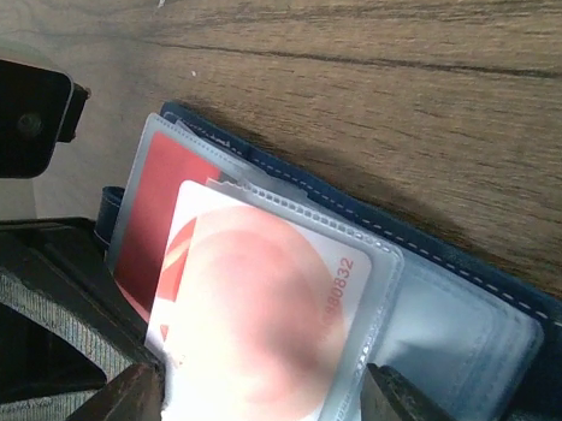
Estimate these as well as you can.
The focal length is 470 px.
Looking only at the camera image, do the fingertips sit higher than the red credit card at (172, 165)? no
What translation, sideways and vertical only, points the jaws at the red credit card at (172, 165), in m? 0.028 to the left, 0.026 up
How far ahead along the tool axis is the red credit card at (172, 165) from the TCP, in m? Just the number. 0.069
